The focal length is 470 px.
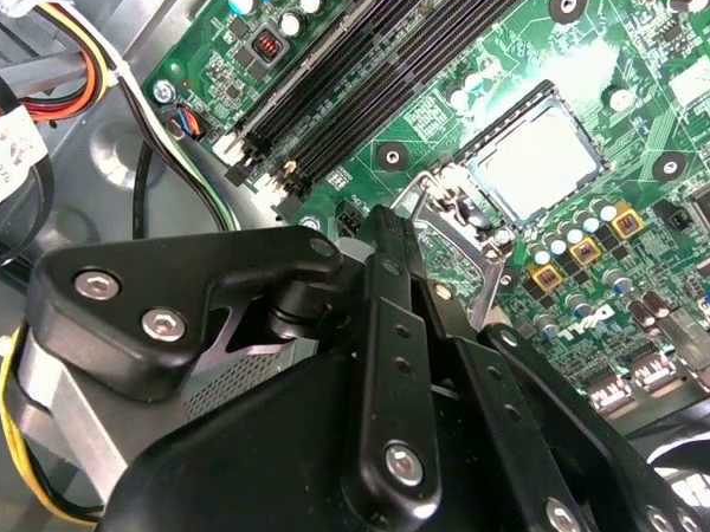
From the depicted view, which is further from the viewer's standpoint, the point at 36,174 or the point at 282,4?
the point at 282,4

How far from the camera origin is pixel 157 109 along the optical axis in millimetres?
167

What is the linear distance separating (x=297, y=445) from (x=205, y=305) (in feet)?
0.10

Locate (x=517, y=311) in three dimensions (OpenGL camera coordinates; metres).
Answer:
(0.075, -0.021, -0.216)

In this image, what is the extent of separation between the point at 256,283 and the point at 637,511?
3.19 inches

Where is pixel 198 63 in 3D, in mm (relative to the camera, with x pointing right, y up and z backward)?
(-55, 71, -162)

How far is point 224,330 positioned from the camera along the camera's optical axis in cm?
9.8

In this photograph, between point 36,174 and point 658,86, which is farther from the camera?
point 658,86

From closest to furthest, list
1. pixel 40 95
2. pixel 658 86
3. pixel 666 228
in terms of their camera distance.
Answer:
pixel 40 95, pixel 658 86, pixel 666 228

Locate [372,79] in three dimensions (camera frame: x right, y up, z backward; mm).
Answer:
(6, 64, -160)

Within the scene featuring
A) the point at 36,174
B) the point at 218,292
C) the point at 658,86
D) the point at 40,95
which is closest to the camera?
the point at 218,292

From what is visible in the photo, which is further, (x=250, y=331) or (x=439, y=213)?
(x=439, y=213)

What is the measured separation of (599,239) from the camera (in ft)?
0.64

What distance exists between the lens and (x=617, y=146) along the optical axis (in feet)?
0.58

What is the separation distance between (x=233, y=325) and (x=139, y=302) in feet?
0.09

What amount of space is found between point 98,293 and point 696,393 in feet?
0.80

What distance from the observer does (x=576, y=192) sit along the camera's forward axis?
0.18 m

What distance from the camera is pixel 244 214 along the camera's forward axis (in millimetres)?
201

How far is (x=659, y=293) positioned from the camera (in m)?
0.21

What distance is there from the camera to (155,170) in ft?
0.63

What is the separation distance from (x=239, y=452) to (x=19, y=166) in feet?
0.30

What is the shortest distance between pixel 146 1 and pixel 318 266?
0.393 ft

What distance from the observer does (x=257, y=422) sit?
0.220ft
